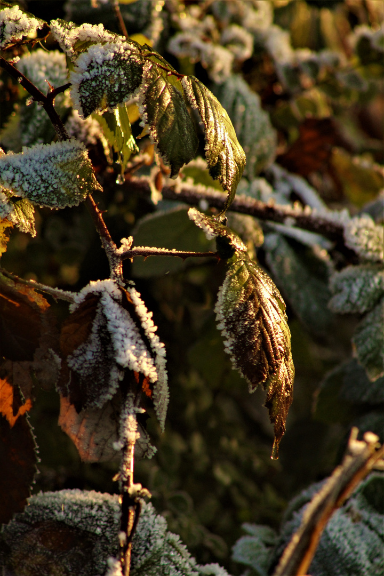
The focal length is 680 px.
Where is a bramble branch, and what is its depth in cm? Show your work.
Pixel: (247, 207)
Opposite edges: (128, 180), (342, 230)
Size in the image = √((342 − 128)² + (230 − 180)²) = 220 px
Physical size ≈ 8.3 cm
Distance from the camera = focal length × physical size / size in the image = 680 × 8.3 / 220 = 25.7 cm
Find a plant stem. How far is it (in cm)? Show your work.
Pixel: (164, 253)
Opposite edges: (121, 253), (217, 254)
Size in the image = √((217 − 121)² + (254 − 253)²) = 96 px
Physical size ≈ 2.5 cm
Distance from the camera = focal length × physical size / size in the image = 680 × 2.5 / 96 = 17.7 cm
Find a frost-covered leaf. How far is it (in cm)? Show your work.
Pixel: (254, 324)
Opposite edges: (195, 208), (276, 457)
Size in the image = √((276 − 195)² + (457 − 208)²) = 262 px
Physical size ≈ 6.8 cm
Distance from the camera = focal length × physical size / size in the image = 680 × 6.8 / 262 = 17.6 cm
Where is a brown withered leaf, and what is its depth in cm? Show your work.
Pixel: (87, 357)
Opposite edges: (87, 407), (88, 294)
Size in the image = √((88 − 87)² + (407 − 294)²) = 113 px
Physical size ≈ 2.9 cm
Distance from the camera = focal length × physical size / size in the image = 680 × 2.9 / 113 = 17.5 cm
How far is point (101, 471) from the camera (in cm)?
29.4
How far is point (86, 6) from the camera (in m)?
0.252
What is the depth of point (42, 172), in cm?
17.2
